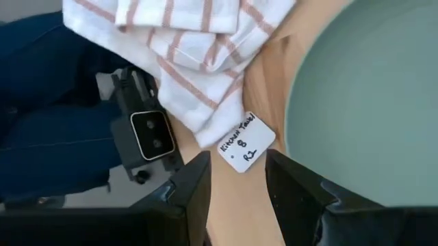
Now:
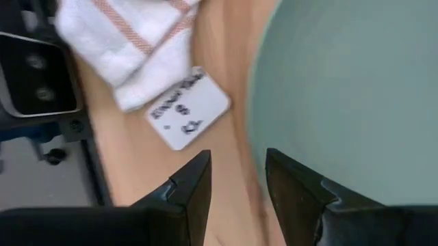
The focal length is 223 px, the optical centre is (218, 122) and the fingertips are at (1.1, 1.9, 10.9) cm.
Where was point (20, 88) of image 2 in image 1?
[145, 142]
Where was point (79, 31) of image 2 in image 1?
[171, 100]
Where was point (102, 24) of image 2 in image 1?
[184, 93]
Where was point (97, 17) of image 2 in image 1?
[180, 90]
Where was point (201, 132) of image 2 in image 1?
[257, 159]
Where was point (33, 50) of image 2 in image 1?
[149, 118]
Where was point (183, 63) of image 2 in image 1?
[239, 111]
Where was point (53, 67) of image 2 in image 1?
[158, 125]
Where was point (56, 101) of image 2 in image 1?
[162, 146]
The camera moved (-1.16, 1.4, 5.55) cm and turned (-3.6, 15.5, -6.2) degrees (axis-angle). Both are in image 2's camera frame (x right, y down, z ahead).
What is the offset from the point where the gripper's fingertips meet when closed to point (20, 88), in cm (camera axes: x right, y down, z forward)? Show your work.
In image 1: (145, 142)
Lens distortion: small
With the camera's turn undone = (145, 142) rotated by (3.6, -15.5, 6.2) degrees = (69, 117)
Disparity in x = 69 - 20 = 49 px
Pixels from centre = 69 - 218 = -149 px
Depth = (focal length × move right - pixels from centre × move ahead) / disparity = (223 × (-1.16) - (-149) × 5.55) / 49 = (-258.68 - (-826.95)) / 49 = 568.27 / 49 = 11.6 cm
Right of the camera ≈ -10.5 cm
Down from the camera ≈ -1.8 cm
Offset = (right, down, depth) - fingertips = (-10.5, -1.8, 11.6) - (1.1, 1.9, 10.9) = (-11.6, -3.7, 0.7) cm
Is that point where the fingertips would close? no
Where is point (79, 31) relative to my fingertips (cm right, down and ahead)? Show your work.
In image 1: (171, 100)
Lens distortion: small
With the camera's turn undone = (171, 100) rotated by (3.6, -15.5, 6.2) degrees = (106, 74)
Disparity in y = 74 - 31 = 43 px
Pixels from centre = 74 - 122 = -48 px
Depth = (focal length × move down - pixels from centre × move ahead) / disparity = (223 × 1.4 - (-48) × 5.55) / 43 = (312.2 - (-266.4)) / 43 = 578.6 / 43 = 13.5 cm
Right of the camera ≈ -8.6 cm
Down from the camera ≈ -5.6 cm
Offset = (right, down, depth) - fingertips = (-8.6, -5.6, 13.5) - (1.1, 1.9, 10.9) = (-9.7, -7.5, 2.6) cm
Is that point where the fingertips would close? no
